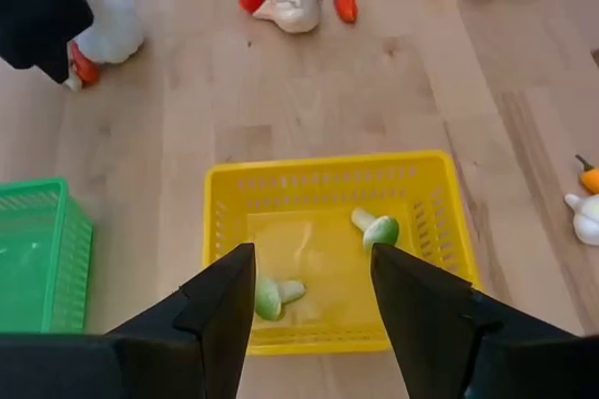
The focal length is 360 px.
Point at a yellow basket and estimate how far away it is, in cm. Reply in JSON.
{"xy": [281, 204], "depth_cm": 26.5}
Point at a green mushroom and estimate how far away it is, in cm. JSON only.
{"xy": [275, 294], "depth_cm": 22.5}
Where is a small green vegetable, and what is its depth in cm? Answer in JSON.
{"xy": [379, 227], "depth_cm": 23.3}
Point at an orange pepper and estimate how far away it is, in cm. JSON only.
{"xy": [598, 182], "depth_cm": 25.3}
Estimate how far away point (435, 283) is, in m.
0.08
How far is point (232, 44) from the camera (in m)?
0.34
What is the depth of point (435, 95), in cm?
30.4
